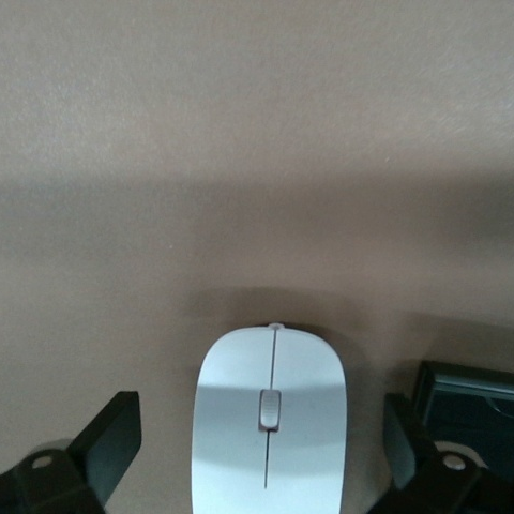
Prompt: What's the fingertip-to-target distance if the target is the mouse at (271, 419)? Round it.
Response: 2 cm

